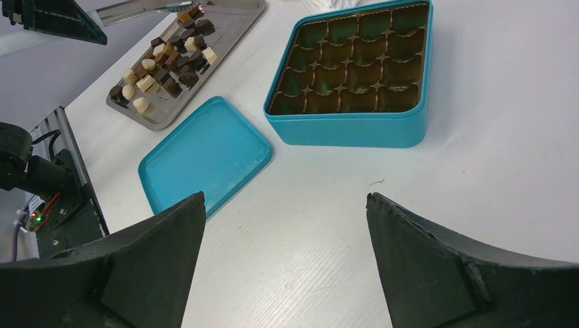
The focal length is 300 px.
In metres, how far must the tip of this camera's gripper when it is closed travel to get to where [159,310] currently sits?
0.074

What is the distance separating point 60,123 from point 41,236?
320mm

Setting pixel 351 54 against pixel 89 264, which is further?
pixel 351 54

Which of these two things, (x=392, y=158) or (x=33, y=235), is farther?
(x=33, y=235)

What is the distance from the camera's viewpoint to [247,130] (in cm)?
43.7

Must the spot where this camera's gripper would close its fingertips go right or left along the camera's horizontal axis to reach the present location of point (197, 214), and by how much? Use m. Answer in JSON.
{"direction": "left", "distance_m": 0.040}

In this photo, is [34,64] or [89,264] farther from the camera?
[34,64]

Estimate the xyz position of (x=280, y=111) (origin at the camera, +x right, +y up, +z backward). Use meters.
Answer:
(-0.010, 0.069, -0.377)

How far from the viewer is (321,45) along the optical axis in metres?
0.395

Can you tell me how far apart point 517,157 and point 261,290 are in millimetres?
287

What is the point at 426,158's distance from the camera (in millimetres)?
314

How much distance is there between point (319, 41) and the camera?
398 mm

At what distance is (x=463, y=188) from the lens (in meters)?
0.285

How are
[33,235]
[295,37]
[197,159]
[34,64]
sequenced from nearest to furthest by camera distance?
[295,37], [197,159], [33,235], [34,64]

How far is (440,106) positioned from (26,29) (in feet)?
1.616

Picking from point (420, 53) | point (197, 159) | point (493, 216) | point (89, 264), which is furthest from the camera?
point (197, 159)

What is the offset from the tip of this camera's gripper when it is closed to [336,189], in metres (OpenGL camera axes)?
(0.057, -0.011, -0.187)

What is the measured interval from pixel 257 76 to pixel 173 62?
0.220 metres

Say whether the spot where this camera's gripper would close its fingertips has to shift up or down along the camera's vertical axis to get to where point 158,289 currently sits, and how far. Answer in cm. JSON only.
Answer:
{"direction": "down", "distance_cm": 2.4}

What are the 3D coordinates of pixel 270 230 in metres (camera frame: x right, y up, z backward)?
(-0.021, -0.076, -0.344)

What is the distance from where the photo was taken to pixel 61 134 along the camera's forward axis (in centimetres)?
67.1

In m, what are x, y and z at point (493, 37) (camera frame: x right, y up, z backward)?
(0.250, 0.155, -0.354)

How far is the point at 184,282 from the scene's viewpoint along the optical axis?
119 mm

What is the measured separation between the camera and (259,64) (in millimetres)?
511

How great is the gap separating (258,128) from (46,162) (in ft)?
1.304

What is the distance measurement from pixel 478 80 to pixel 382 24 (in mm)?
137

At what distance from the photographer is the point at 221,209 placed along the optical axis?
38.6 centimetres
